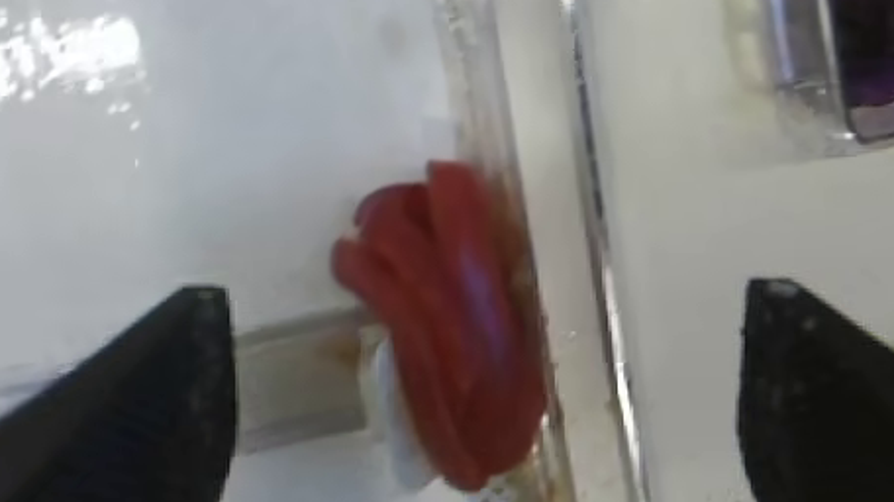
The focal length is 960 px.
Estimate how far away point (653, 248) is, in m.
0.296
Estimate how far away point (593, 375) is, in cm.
29.7
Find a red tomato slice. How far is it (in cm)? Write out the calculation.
Location: (359, 271)
Edge pixels: (352, 241), (479, 487)
Apparent span = sqrt((479 - 352)**2 + (487 - 241)**2) = 277 px
Actual span ~ 7.1 cm
Distance from the camera = focal length * actual span / apparent span = 960 * 7.1 / 277 = 24.6 cm
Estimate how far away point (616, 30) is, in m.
0.293
